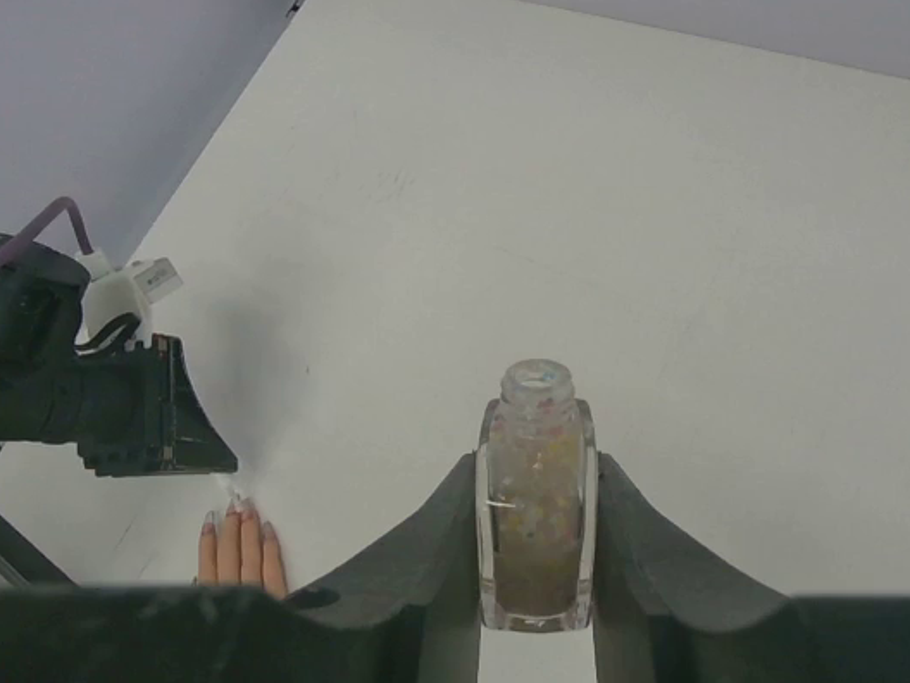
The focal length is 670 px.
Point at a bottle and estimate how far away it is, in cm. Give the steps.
Pixel: (536, 452)
Opposite edges: (536, 359), (536, 630)
Size in pixels = 630 - 359 = 271 px
True size ≈ 4.8 cm
Distance from the camera = focal length · true size / size in pixels = 670 · 4.8 / 271 = 11.9 cm
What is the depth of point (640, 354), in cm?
52.5
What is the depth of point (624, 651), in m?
0.07
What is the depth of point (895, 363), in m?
0.47
